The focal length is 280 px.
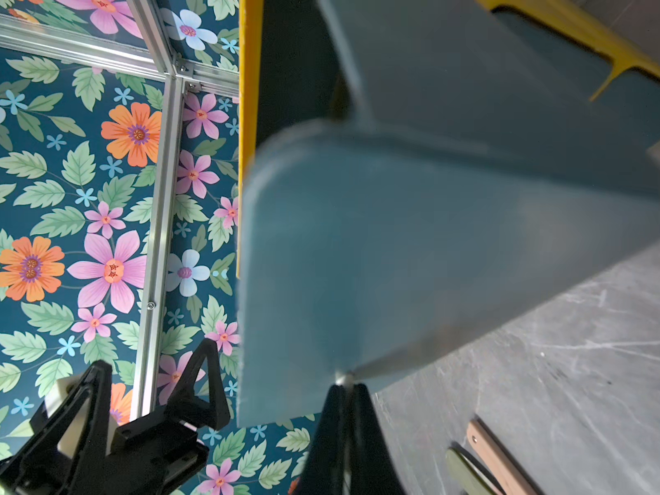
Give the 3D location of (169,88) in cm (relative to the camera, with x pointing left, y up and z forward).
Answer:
(32.0, 29.9, 56.3)

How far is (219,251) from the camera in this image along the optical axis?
608mm

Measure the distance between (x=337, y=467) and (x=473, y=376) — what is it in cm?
26.6

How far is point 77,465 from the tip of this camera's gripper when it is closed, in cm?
18.9

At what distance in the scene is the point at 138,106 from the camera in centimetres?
57.3

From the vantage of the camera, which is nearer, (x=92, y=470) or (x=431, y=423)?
(x=92, y=470)

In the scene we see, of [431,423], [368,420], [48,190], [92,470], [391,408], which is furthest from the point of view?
[48,190]

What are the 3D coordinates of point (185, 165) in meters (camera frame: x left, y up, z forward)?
(0.304, 0.163, 0.594)

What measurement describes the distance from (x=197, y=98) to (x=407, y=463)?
729mm

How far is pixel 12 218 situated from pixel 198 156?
32.1 centimetres

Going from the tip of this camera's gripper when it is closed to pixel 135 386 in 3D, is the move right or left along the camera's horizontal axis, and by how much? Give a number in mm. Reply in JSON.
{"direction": "left", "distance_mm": 355}

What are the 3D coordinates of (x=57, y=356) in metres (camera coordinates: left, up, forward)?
(0.486, -0.181, 0.522)

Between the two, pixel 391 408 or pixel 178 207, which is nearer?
pixel 391 408

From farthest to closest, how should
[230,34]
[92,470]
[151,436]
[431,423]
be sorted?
[230,34]
[431,423]
[151,436]
[92,470]

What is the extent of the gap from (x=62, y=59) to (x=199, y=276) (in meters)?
0.46

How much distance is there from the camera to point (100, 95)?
555 mm

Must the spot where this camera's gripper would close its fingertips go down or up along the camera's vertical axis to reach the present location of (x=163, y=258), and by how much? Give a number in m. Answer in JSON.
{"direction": "up", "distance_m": 0.030}

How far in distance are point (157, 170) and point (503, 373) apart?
2.048ft

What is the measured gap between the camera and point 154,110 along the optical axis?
0.58 meters

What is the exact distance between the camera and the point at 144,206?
1.874ft

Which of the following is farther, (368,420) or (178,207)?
(178,207)

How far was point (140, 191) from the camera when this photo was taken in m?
0.57

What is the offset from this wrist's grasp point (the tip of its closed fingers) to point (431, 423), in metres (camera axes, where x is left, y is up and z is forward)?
(-0.118, -0.148, 0.236)

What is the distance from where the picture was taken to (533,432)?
0.21 meters

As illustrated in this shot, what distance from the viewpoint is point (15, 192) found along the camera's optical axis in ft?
1.68

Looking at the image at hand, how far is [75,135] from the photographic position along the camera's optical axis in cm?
54.1

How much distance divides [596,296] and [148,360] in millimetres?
646
